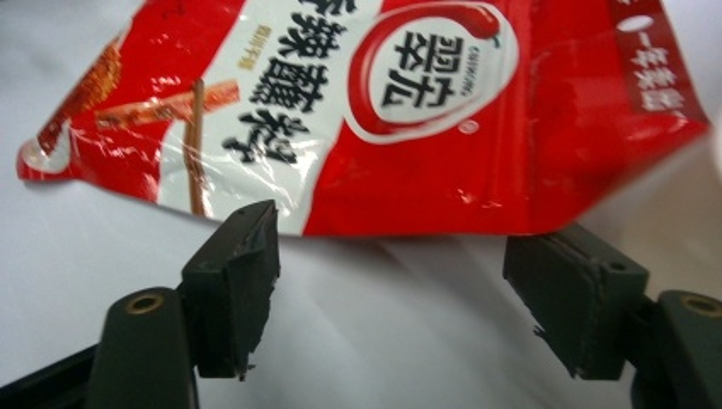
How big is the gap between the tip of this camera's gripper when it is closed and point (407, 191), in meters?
0.013

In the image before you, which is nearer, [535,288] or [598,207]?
[535,288]

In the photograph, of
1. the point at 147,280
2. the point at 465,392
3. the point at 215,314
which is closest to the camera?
the point at 215,314

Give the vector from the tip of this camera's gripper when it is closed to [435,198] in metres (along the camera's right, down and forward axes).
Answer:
(0.014, -0.008, 0.001)

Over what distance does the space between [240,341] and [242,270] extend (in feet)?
0.045

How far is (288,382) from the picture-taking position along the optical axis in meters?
0.113

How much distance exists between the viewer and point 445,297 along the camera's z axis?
0.400 feet

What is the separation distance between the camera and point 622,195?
13.5 cm

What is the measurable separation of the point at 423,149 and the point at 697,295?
0.079 m

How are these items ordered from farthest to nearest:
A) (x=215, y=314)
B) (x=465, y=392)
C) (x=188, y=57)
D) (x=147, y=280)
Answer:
(x=188, y=57) → (x=147, y=280) → (x=465, y=392) → (x=215, y=314)

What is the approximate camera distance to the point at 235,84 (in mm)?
145

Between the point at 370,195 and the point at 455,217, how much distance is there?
2.8 cm

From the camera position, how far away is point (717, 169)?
4.69 inches

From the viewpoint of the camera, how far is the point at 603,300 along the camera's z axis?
0.220 ft

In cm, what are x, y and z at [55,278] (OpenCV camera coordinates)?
(-10.9, 2.7, 13.2)

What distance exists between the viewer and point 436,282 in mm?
124

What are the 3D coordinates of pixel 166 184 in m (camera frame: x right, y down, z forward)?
(-0.071, -0.007, 0.135)

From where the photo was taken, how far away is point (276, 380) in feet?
0.372

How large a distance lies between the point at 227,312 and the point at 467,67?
0.122 metres

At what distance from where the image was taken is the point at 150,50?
152 mm

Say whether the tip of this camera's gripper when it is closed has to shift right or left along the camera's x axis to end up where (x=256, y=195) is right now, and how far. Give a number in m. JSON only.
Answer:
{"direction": "left", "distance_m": 0.040}

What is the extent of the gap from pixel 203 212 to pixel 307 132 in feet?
0.151

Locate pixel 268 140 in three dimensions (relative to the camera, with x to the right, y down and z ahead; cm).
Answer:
(-3.3, -2.3, 13.3)

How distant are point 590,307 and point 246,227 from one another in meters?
0.071

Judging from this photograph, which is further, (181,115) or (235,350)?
(181,115)

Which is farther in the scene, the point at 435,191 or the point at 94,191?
the point at 94,191

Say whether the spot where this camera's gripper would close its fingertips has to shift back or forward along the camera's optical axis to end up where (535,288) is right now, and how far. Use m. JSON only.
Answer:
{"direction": "back", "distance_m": 0.027}
